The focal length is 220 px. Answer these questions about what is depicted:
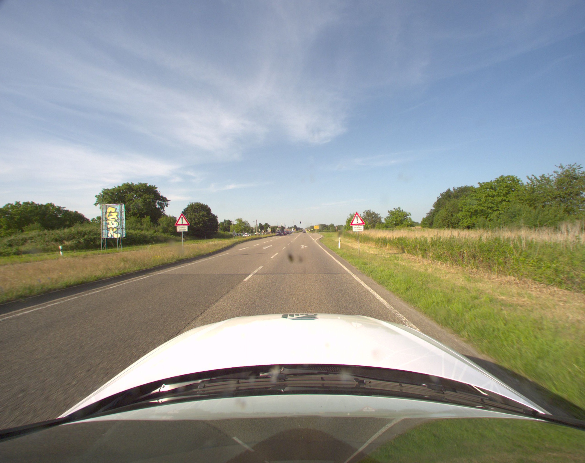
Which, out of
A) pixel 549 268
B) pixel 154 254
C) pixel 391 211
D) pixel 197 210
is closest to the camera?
pixel 549 268

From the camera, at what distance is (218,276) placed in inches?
291

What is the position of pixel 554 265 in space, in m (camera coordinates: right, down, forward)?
(7.48, 0.99, 6.35)

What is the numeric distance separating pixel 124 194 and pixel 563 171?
8881 centimetres

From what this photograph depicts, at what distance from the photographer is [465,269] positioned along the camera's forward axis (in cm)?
826

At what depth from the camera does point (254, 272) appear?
7889 millimetres

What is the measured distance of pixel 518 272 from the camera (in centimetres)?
698

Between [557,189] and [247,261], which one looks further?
[557,189]

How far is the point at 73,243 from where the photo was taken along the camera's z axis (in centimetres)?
2720

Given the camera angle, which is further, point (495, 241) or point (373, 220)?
point (373, 220)

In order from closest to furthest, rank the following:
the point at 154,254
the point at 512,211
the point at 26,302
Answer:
1. the point at 26,302
2. the point at 154,254
3. the point at 512,211

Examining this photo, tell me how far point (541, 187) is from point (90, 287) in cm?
5233

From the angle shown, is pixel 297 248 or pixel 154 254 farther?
pixel 297 248

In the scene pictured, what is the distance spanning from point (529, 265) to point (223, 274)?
10011mm

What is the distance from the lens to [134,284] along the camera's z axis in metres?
6.41

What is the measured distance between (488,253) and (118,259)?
14231mm

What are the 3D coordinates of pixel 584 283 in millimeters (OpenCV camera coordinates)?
(7174, 1308, 5460)

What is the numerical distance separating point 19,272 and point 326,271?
29.4 ft

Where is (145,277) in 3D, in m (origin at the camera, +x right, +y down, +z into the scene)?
(-5.06, 1.57, 7.33)

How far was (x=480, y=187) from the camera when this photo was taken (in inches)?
1834

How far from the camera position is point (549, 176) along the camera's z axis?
35.2 meters

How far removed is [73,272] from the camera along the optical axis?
6542 mm

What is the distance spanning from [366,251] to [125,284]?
12.5 m
